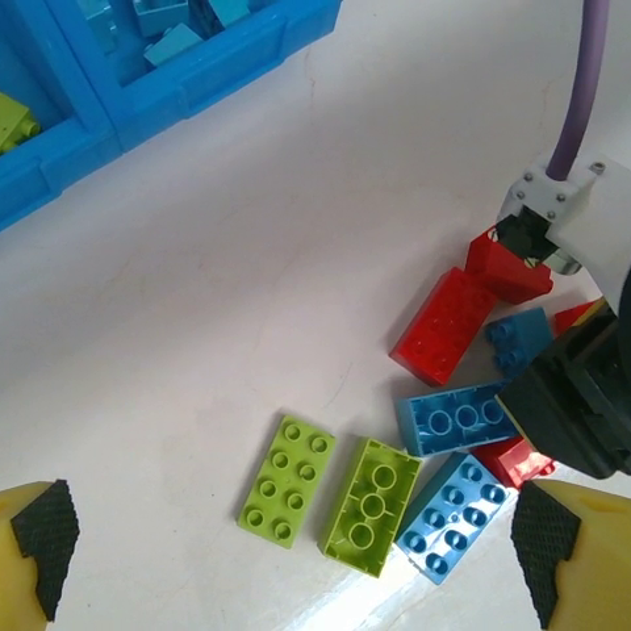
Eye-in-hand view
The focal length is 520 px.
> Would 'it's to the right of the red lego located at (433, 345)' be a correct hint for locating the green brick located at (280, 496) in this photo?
no
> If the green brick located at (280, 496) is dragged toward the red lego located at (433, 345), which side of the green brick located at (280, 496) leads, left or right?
right
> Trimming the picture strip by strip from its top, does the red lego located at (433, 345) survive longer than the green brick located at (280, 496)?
no
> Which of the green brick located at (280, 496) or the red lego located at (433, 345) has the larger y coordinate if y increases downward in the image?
the green brick
